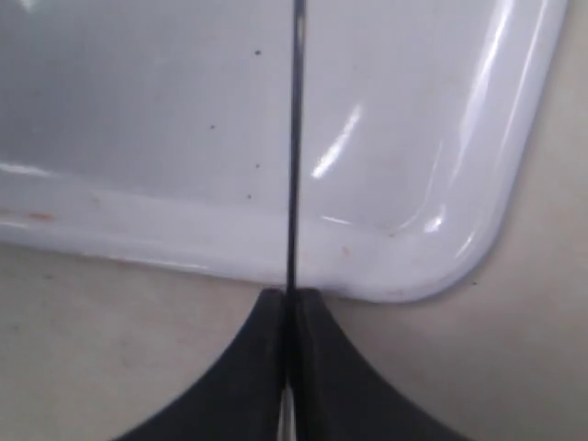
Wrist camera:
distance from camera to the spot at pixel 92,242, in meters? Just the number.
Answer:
0.123
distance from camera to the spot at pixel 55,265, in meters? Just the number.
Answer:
0.132
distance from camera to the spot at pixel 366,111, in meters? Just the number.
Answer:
0.131
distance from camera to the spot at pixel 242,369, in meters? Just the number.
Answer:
0.078
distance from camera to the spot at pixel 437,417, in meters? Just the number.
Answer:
0.158
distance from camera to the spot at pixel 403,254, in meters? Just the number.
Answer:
0.139
